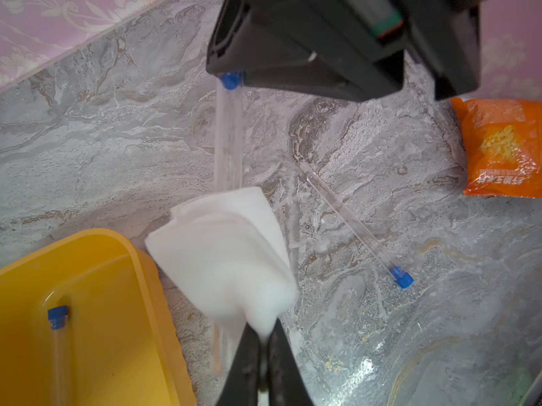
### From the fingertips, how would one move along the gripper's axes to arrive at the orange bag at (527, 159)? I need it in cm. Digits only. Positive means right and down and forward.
[29.1, -1.2, 17.9]

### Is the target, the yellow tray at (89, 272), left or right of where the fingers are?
left

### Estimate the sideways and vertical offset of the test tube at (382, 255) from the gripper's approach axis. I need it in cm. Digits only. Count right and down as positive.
[13.7, 8.4]

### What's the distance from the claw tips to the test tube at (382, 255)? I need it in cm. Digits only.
21.6

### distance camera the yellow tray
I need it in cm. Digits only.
26.3

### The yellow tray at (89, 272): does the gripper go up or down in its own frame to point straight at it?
down

